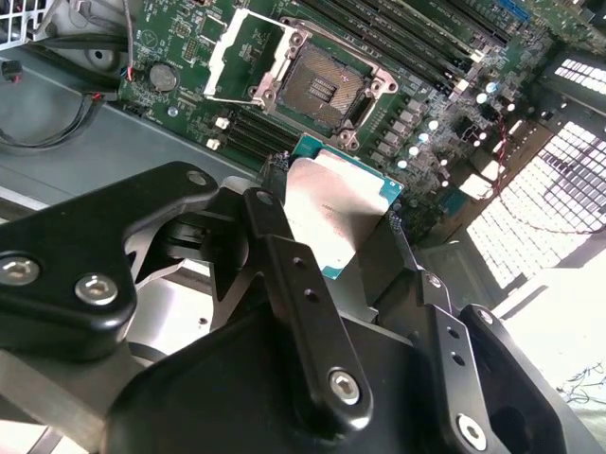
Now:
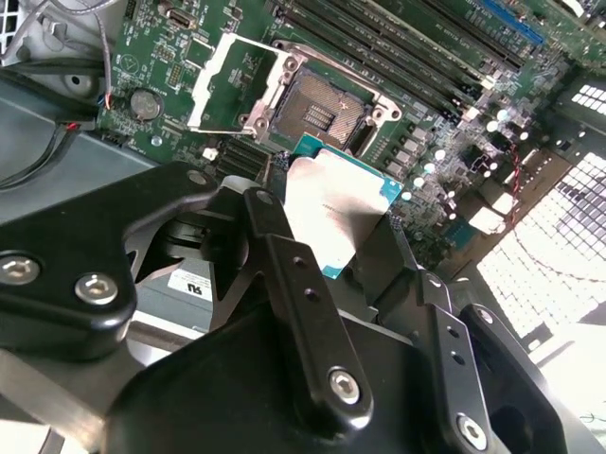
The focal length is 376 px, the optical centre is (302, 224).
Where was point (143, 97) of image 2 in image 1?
[161, 70]
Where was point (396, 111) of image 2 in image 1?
[393, 83]
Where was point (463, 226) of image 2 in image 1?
[455, 193]
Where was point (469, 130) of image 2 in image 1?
[460, 102]
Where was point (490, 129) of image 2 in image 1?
[479, 100]
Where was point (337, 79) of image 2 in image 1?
[339, 54]
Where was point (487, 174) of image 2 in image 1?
[476, 143]
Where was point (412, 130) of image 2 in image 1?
[407, 102]
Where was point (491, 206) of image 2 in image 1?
[480, 173]
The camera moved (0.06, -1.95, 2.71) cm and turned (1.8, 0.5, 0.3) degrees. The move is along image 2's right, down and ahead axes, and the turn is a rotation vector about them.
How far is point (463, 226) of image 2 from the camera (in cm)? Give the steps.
Same point in image 1: (455, 193)
Lens distortion: small
With the camera's turn undone = (455, 193) rotated by (-1.8, -0.5, -0.3) degrees = (451, 204)
Shift in y = 204 - 226 = -22 px
Pixels from centre = 204 - 224 = -20 px
Depth = (focal length · move down - pixels from centre · move ahead) / shift = (376 · (-1.95) - (-20) · 2.71) / (-22) = (-733.2 - (-54.2)) / (-22) = -679 / (-22) = 30.9 cm
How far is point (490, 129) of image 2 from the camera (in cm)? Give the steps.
Same point in image 1: (479, 100)
Lens distortion: small
With the camera's turn undone = (479, 100) rotated by (-1.8, -0.5, -0.3) degrees = (473, 113)
Shift in x = 473 - 490 = -17 px
Pixels from centre = 473 - 302 = 171 px
Depth = (focal length · move right - pixels from centre · move ahead) / shift = (376 · 0.06 - 171 · 2.71) / (-17) = (22.56 - 463.41) / (-17) = -440.85 / (-17) = 25.9 cm
